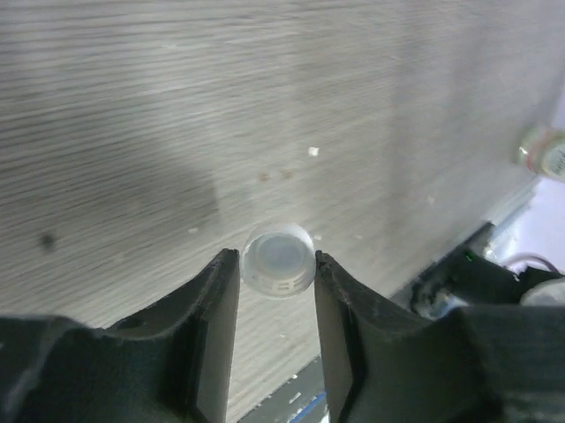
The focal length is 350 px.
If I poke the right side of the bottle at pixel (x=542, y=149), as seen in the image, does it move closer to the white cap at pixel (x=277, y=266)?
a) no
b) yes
b

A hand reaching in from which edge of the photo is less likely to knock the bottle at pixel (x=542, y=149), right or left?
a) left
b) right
a

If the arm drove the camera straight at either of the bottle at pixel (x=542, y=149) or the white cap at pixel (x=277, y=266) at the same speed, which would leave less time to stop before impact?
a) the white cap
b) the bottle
a

